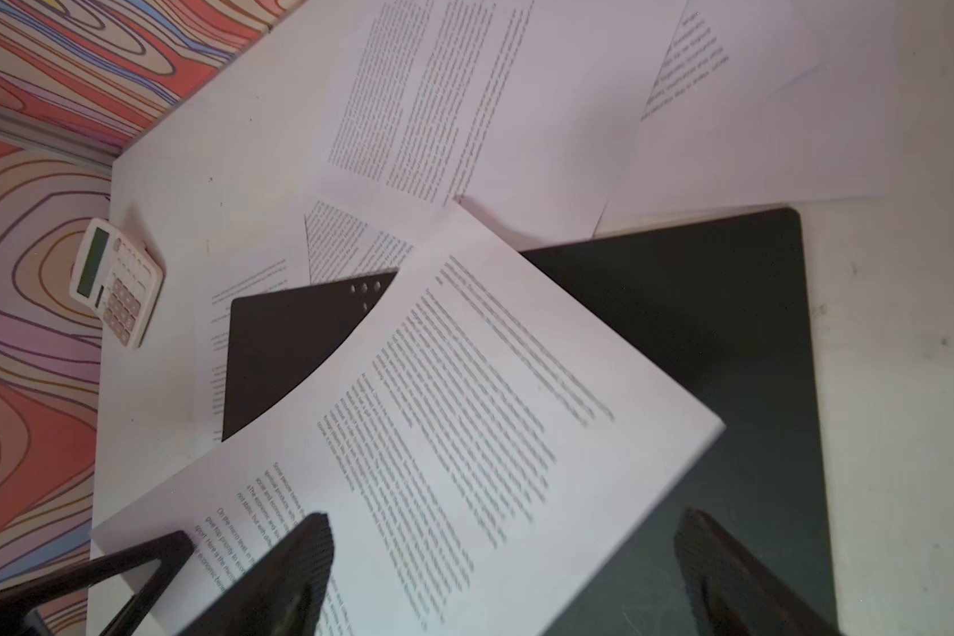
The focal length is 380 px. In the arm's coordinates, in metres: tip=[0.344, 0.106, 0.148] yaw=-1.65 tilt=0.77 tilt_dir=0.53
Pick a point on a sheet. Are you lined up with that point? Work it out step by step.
Sheet: pixel (496, 75)
Going straight down, the gripper lands at: (616, 442)
Gap right in the image ≈ -0.073 m
Gap up in the image ≈ 0.234 m
Image right, in the arm's axes = (cos(yaw), sin(yaw)) = (cos(-1.65), sin(-1.65)) = (-0.079, -0.997)
Image up, in the arm's axes = (-sin(yaw), cos(yaw)) = (0.997, -0.079)
Move = gap right * image right + gap up * image up = -0.073 * (-0.079, -0.997) + 0.234 * (0.997, -0.079) = (0.239, 0.054) m
Goal = tip + move = (0.344, 0.106) + (0.239, 0.054) = (0.583, 0.160) m
Length of the move = sqrt(0.239^2 + 0.054^2) = 0.245 m
Lined up (within 0.02 m)? 0.245 >= 0.02, so no
